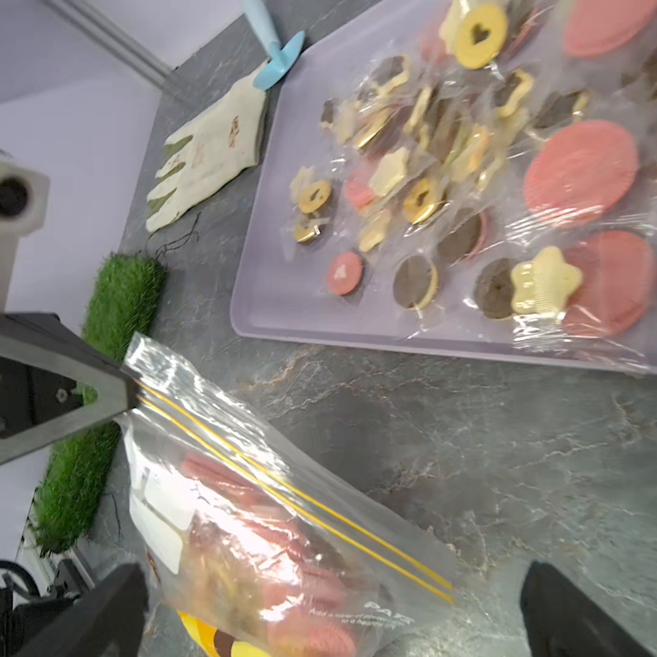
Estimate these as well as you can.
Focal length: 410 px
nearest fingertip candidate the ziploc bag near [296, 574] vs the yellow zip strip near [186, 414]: ziploc bag
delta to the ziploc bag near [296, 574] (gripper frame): left 1.4 cm; down 6.2 cm; forward 5.1 cm
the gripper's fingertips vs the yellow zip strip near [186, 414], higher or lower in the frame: lower
